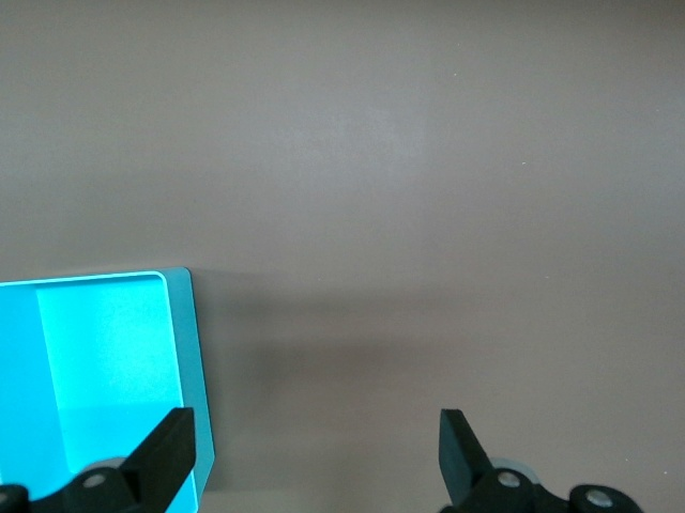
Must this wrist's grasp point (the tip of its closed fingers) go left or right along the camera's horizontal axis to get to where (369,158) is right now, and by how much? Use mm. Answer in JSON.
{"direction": "right", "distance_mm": 43}

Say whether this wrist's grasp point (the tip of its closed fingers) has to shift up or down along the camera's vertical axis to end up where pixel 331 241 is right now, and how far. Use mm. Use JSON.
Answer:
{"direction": "up", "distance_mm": 90}

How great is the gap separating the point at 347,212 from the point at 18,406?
1.649 feet

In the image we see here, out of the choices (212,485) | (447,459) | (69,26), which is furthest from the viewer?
(212,485)

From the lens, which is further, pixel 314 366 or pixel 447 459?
pixel 314 366

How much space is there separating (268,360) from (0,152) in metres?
0.461

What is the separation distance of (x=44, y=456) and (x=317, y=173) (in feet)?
1.796

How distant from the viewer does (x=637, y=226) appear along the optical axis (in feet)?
1.915

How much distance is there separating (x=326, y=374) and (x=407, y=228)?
0.796ft

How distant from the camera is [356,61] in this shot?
21.52 inches

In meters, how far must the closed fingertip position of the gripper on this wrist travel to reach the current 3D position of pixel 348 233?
0.427

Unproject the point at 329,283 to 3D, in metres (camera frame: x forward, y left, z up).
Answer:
(0.589, 0.024, -0.032)

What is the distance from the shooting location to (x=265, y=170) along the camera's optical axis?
22.24 inches

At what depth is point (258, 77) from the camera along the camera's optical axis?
548 millimetres

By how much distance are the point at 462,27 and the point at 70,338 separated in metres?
0.694

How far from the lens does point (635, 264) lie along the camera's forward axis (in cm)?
59.1

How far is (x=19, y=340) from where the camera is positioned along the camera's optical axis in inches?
21.55

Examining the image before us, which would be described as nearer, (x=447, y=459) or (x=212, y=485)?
(x=447, y=459)

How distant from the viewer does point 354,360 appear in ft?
1.987

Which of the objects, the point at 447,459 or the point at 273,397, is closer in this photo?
the point at 447,459

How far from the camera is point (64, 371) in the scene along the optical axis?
1.962 ft

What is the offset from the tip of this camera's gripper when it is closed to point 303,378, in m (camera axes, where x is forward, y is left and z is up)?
(0.444, 0.052, -0.111)

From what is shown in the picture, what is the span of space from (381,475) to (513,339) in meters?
0.288

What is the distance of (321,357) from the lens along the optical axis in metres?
0.604

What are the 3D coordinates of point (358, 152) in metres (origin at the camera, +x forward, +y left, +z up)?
(0.563, -0.017, 0.148)

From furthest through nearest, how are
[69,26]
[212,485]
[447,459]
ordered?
[212,485] → [69,26] → [447,459]

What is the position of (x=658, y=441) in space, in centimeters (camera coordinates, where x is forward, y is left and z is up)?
(63.1, -48.0, -27.8)
